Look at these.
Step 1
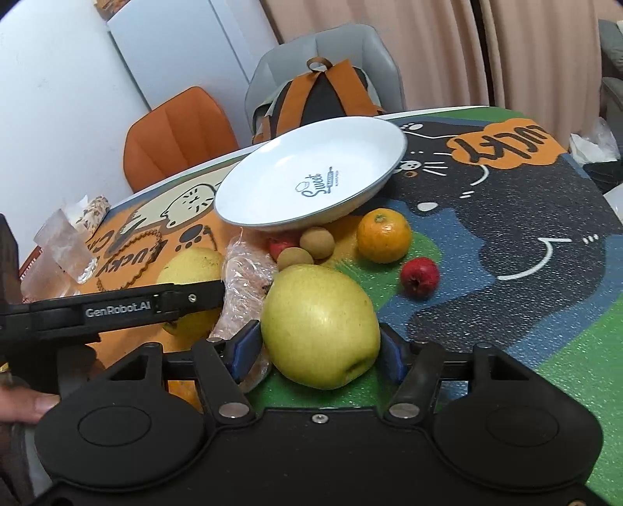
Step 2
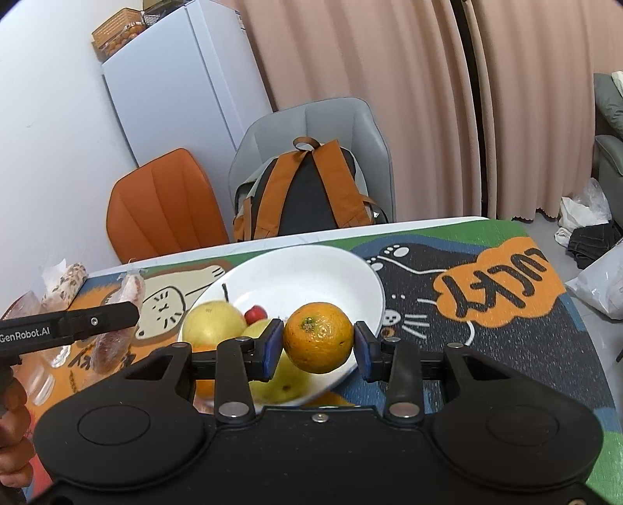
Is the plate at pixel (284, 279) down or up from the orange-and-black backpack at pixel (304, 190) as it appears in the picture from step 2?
Down
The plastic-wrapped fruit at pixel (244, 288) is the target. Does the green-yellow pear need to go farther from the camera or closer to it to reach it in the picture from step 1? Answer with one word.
Farther
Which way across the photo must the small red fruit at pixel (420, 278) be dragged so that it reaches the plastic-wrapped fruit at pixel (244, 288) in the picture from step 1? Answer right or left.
Left
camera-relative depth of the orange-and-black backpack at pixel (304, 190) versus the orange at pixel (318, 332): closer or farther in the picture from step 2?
Farther
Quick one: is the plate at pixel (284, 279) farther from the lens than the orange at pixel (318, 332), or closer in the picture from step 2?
Farther
